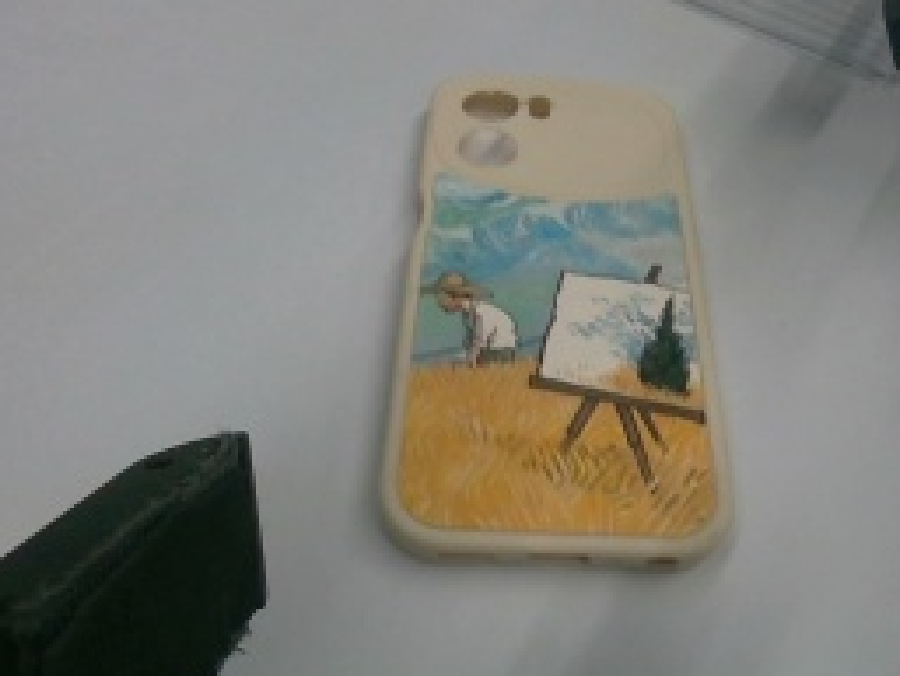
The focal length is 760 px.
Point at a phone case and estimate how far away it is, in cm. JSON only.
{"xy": [555, 453], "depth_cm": 17.5}
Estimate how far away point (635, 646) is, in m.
0.17
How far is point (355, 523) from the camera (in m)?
0.17
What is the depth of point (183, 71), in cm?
25.4
